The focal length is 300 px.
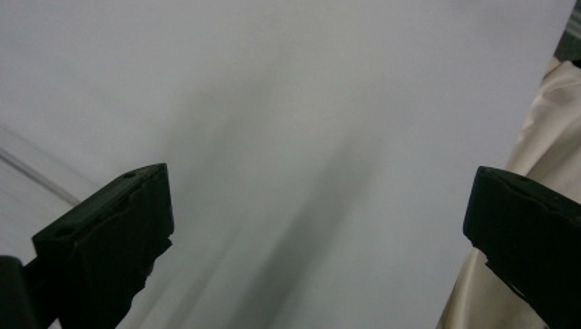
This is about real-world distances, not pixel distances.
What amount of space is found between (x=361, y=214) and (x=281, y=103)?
0.092 metres

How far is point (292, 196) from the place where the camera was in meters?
0.192

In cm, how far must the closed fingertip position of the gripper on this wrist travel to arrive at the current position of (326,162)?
8.8

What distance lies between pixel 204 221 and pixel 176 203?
0.84 inches

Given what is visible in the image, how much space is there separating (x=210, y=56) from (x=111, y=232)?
173mm

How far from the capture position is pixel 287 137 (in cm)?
20.1

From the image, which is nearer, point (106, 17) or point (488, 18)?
point (106, 17)

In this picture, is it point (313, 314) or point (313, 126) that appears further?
point (313, 126)

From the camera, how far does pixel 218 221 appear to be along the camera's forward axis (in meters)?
0.185

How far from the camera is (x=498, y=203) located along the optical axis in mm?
76

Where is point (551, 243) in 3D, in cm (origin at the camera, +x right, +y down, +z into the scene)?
(5.6, 1.7, 6.4)

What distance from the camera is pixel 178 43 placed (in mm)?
210

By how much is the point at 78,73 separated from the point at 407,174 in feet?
0.763

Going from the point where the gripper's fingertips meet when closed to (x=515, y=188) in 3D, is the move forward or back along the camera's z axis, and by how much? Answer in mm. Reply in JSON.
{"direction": "back", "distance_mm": 41}

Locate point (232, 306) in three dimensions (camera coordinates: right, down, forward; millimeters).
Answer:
(-34, 83, 174)

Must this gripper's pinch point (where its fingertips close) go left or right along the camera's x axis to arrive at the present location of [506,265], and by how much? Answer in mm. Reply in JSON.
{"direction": "right", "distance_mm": 45}

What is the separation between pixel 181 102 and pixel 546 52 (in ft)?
0.920

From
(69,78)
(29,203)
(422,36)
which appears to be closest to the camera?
(29,203)

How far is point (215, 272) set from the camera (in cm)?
17.8

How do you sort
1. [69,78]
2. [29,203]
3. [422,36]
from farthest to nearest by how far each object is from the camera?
[422,36] → [69,78] → [29,203]

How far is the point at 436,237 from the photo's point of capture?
19.4 centimetres

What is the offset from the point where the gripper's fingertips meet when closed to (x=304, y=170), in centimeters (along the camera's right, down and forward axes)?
(0.0, -0.4, 8.3)

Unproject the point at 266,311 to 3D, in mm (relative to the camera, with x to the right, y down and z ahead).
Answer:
(-14, 87, 175)

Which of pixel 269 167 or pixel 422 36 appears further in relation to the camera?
pixel 422 36

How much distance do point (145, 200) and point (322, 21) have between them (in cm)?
20.0

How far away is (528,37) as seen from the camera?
0.235 metres

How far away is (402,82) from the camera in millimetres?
218
